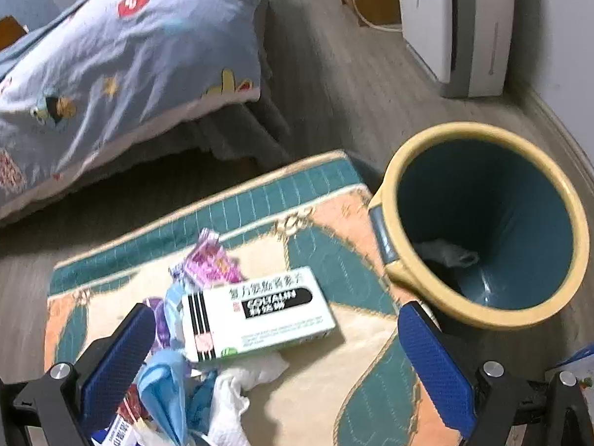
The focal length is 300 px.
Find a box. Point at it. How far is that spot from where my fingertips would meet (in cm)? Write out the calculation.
Where the fingertips would meet: at (278, 307), depth ≈ 12.9 cm
Box: at (261, 313), depth ≈ 25.6 cm
Ahead = object depth - fingertip depth = 25.6 - 12.9 = 12.7 cm
Right of the fingertips ≈ -1.4 cm
Down from the fingertips ≈ 4.1 cm
Straight-line distance = √(ahead² + right² + down²) = √(12.7² + (-1.4)² + 4.1²) = 13.4 cm
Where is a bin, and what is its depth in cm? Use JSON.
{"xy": [487, 227], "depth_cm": 40.6}
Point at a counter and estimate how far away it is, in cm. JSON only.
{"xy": [310, 424], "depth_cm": 22.3}
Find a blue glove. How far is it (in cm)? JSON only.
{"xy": [167, 395], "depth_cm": 18.9}
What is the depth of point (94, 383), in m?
0.062
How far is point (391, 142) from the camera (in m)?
0.691
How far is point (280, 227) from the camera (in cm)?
34.7
